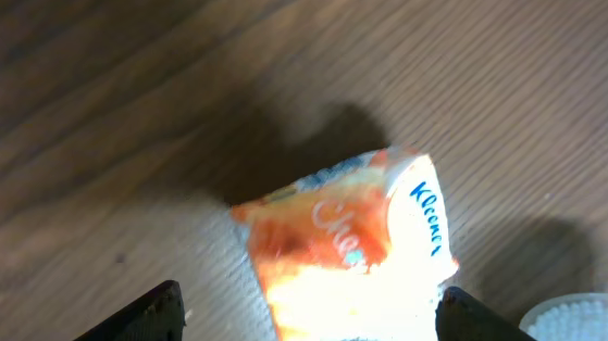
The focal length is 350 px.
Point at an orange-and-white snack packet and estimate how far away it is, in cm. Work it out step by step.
Location: (348, 230)
Edges: (260, 282), (444, 212)
Apparent size = sqrt((444 - 260)^2 + (282 - 212)^2) = 197 px
Physical size ≈ 6.7 cm
Depth = focal length * physical size / apparent size = 350 * 6.7 / 197 = 11.9 cm
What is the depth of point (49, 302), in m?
0.135
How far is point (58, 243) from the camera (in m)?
0.133
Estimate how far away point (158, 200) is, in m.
0.137
